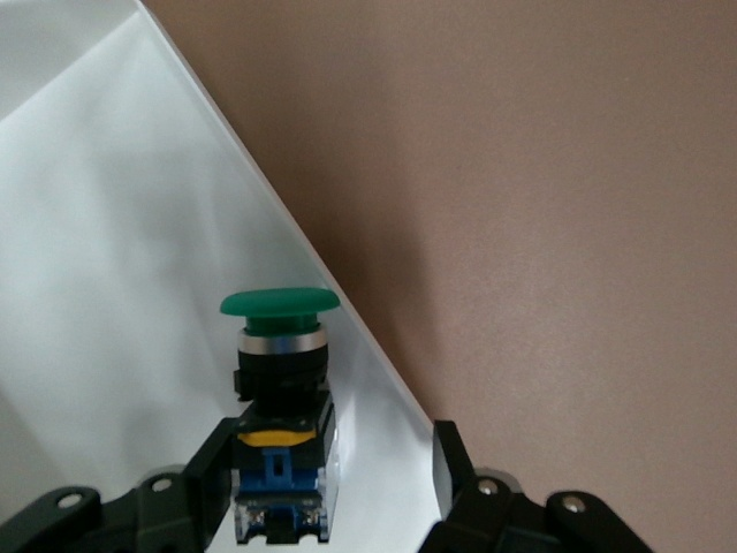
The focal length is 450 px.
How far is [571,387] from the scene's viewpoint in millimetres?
231

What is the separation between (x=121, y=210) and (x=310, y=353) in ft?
0.315

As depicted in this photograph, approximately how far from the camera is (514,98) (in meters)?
0.225

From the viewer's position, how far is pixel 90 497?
0.346ft

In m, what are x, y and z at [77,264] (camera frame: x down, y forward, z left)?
(-0.006, 0.175, 0.117)

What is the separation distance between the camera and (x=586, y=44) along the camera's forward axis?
219 millimetres

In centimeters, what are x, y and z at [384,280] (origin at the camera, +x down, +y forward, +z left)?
(0.1, 23.5, -0.7)

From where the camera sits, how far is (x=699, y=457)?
22.9cm

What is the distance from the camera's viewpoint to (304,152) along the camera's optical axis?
0.236 metres

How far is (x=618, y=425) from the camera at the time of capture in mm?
232

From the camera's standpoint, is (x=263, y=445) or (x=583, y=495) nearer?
(x=583, y=495)

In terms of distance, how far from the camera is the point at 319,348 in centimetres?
14.4

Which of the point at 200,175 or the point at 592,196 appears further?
the point at 592,196

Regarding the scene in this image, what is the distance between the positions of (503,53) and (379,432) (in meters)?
0.191

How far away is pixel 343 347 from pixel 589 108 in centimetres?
17.1

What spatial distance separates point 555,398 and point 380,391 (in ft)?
0.367

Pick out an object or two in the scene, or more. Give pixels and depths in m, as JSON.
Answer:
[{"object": "drawer", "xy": [114, 266], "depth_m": 0.176}, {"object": "green-capped button", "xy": [279, 403], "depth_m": 0.142}]

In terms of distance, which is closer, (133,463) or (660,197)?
(133,463)
